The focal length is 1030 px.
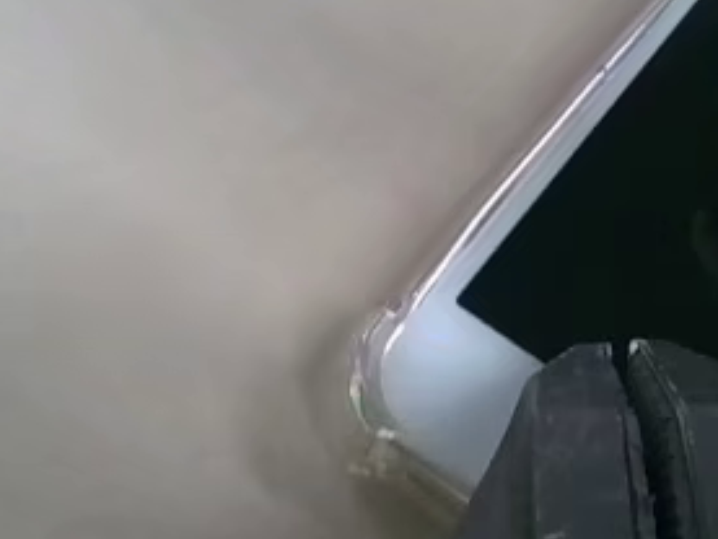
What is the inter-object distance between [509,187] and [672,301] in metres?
0.023

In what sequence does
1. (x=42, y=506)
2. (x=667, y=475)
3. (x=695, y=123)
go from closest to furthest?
(x=667, y=475)
(x=42, y=506)
(x=695, y=123)

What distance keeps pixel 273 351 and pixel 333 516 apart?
19 millimetres

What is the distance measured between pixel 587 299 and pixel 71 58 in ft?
0.211

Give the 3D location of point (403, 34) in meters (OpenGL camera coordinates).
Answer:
(0.006, 0.030, -0.132)

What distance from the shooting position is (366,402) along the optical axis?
4.12 inches

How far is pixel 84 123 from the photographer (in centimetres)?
12.0

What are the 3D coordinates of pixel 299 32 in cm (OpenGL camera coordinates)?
(-0.7, 2.9, -13.0)

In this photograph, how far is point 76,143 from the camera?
0.388 ft

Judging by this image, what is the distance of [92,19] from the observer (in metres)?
0.127

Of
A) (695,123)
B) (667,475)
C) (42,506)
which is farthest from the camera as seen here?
(695,123)

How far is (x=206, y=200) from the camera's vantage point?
117 millimetres

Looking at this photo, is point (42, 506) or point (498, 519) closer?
point (498, 519)

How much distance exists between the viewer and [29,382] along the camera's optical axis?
106mm

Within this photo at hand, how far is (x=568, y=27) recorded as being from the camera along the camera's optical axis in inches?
5.35

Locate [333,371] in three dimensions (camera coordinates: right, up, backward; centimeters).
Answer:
(-0.2, -1.1, -11.0)

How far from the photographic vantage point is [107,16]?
0.127 meters

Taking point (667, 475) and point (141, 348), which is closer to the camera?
point (667, 475)

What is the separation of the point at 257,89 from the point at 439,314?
3.7 centimetres

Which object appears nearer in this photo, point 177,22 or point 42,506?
point 42,506

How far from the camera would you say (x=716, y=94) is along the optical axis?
0.127 meters

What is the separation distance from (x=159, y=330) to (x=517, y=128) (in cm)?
4.9
